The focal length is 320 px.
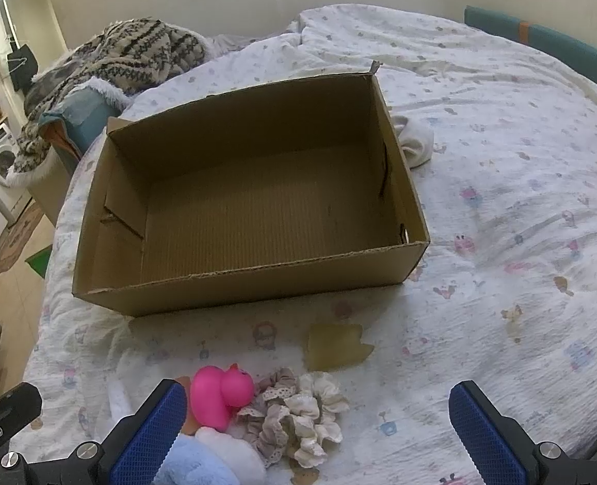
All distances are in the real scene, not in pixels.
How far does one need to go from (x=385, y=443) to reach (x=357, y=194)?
0.801ft

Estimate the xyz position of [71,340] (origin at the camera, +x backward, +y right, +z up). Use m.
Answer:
(-0.276, -0.257, -0.096)

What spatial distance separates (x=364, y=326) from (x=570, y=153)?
490 mm

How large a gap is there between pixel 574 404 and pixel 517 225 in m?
0.21

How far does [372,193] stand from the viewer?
13.02 inches

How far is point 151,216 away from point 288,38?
0.97 metres

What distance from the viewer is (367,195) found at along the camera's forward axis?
33.1 centimetres

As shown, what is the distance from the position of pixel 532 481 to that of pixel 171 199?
15.82 inches

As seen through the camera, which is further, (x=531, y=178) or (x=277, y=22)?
(x=277, y=22)

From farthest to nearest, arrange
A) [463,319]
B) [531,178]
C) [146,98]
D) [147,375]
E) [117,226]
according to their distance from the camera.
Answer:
[146,98] > [531,178] > [117,226] > [147,375] > [463,319]

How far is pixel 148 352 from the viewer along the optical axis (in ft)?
0.86

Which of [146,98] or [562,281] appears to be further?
[146,98]

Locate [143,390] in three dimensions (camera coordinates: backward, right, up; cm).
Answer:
(-23.7, -14.2, -12.5)

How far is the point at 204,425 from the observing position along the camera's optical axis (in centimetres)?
19.1

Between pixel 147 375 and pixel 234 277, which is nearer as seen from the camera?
pixel 234 277

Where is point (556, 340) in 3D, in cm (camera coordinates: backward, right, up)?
(-18.2, 20.5, -6.9)

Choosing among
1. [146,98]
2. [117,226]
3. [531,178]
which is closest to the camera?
[117,226]

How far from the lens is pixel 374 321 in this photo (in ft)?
0.80

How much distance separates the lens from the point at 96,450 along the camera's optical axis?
0.189ft

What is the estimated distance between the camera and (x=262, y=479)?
0.16 meters

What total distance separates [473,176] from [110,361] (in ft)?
1.52

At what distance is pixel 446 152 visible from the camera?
397 mm

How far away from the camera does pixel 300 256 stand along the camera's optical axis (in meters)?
0.31
